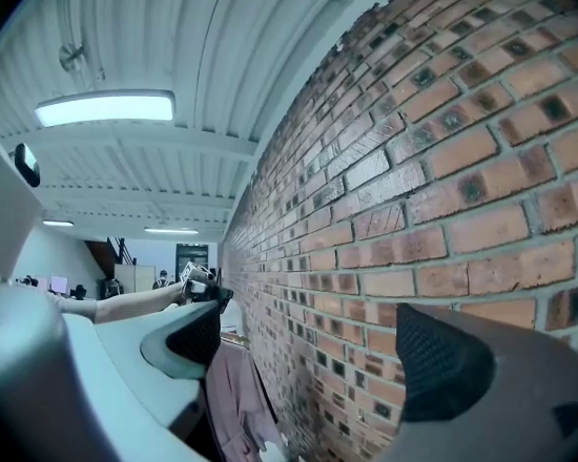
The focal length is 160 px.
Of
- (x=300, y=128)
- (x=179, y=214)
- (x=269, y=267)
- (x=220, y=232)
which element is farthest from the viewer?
(x=220, y=232)

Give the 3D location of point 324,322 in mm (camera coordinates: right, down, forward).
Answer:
(97, 264, 410)

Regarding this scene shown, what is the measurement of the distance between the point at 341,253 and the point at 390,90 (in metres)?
0.40

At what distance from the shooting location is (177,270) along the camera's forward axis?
486.4cm

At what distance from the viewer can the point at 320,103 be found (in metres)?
0.47

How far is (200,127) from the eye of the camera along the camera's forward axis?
4.089 ft

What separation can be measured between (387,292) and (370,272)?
0.169 ft

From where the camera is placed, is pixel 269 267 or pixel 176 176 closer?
pixel 269 267

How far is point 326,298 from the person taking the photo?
410 millimetres

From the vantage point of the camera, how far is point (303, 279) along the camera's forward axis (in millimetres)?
523

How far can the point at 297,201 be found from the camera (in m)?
0.58

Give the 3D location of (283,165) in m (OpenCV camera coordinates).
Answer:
(-0.031, -0.317, 0.730)

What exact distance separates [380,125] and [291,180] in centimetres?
41.7

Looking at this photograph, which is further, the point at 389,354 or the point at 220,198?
the point at 220,198

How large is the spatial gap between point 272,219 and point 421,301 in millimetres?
710

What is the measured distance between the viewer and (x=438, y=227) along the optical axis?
178 mm

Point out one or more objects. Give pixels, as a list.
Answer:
- pink garment [243, 398]

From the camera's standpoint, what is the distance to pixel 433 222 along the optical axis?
0.18 meters
